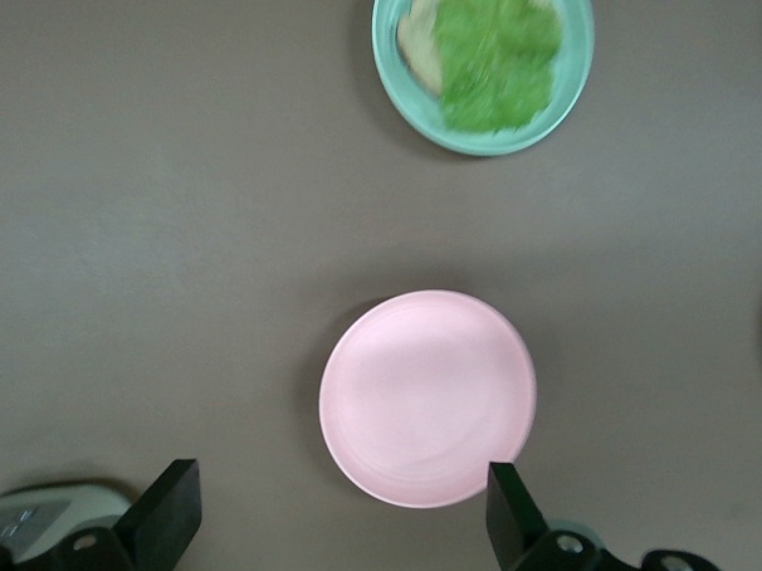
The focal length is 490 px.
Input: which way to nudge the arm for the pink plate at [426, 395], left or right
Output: right
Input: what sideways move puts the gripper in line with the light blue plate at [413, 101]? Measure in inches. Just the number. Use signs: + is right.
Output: 1.7
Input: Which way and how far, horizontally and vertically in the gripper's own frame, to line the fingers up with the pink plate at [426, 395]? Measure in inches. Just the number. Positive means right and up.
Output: 2.3, -1.8
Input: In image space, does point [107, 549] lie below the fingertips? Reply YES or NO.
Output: YES
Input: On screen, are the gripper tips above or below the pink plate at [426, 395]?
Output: below
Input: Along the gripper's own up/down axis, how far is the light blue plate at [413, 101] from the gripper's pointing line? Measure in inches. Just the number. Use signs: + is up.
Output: 8.5
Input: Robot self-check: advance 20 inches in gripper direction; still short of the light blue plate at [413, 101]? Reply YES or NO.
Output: NO
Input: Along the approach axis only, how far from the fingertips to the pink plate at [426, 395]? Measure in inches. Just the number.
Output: 11.4
